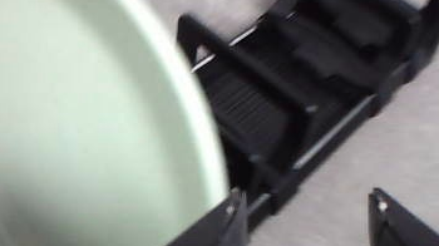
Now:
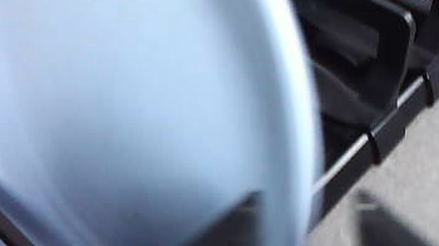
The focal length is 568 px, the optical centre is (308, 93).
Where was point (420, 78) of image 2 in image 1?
[406, 62]
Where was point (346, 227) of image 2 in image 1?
[353, 153]
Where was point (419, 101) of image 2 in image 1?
[402, 77]
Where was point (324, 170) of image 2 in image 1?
[344, 113]
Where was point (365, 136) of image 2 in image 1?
[370, 95]
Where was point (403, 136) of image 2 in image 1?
[391, 99]
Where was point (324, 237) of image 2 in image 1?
[338, 157]
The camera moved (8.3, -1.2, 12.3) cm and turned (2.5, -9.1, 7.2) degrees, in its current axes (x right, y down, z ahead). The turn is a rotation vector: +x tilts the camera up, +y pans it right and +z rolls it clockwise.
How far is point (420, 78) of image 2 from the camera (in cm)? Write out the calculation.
Same point in image 1: (406, 62)
Lens distortion: small
Without the rotation = (406, 62) rotated by (-2.5, 9.1, -7.2) degrees = (498, 68)
Disparity in x = 498 − 420 = 78 px
Pixels from centre = 498 − 308 = 190 px
Depth = (focal length × move right − pixels from centre × move ahead) ÷ disparity = (568 × 8.3 − 190 × 12.3) ÷ 78 = (4714.4 − 2337) ÷ 78 = 2377.4 ÷ 78 = 30.5 cm
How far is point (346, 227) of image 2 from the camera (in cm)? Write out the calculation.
Same point in image 1: (353, 153)
Lens distortion: small
Without the rotation = (353, 153) rotated by (-2.5, 9.1, -7.2) degrees = (455, 168)
Disparity in x = 455 − 346 = 109 px
Pixels from centre = 455 − 308 = 147 px
Depth = (focal length × move right − pixels from centre × move ahead) ÷ disparity = (568 × 8.3 − 147 × 12.3) ÷ 109 = (4714.4 − 1808.1) ÷ 109 = 2906.3 ÷ 109 = 26.7 cm
